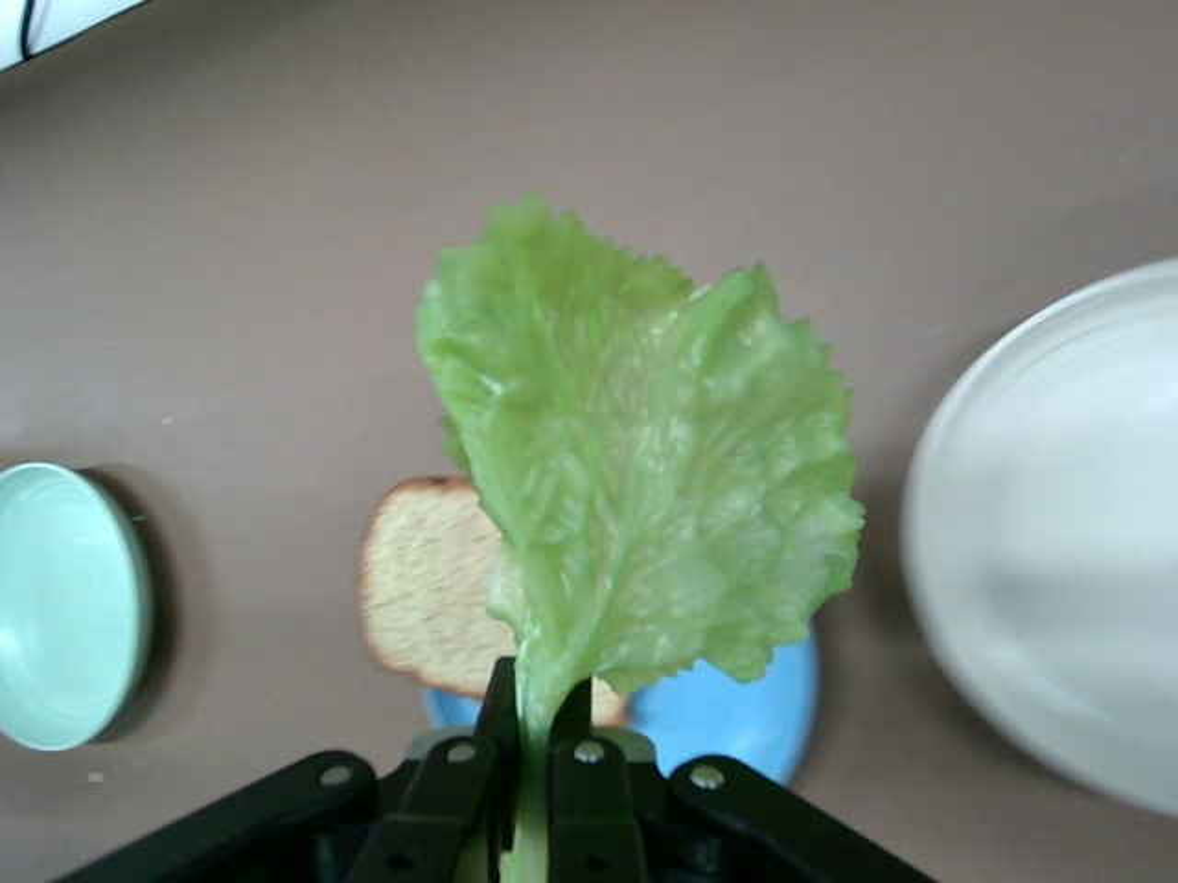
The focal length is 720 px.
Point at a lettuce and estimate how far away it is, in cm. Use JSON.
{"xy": [648, 427], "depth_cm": 12.9}
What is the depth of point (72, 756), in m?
0.514
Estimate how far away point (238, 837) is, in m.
0.096
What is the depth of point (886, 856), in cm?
9.3
